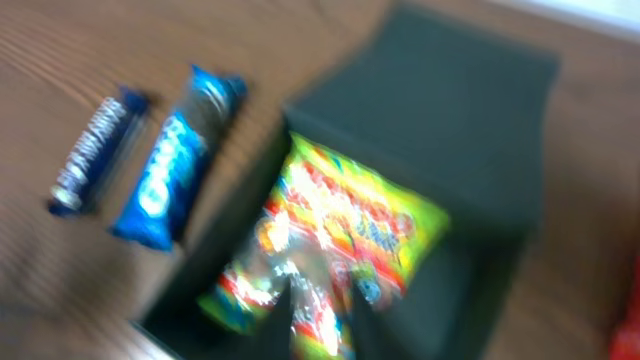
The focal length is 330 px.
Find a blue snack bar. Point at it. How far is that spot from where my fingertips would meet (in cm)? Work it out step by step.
Where the fingertips would meet: pixel (316, 297), depth ≈ 9.5 cm
Blue snack bar: pixel (152, 221), depth ≈ 27.4 cm
Forward = object depth − fingertip depth = 27.4 − 9.5 = 17.9 cm
Right of the fingertips ≈ -13.9 cm
Down from the fingertips ≈ 0.2 cm
Distance = √(forward² + right² + down²) = √(17.9² + (-13.9)² + 0.2²) = 22.7 cm
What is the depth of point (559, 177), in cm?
30.4
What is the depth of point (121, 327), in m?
0.277
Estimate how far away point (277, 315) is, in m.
0.067
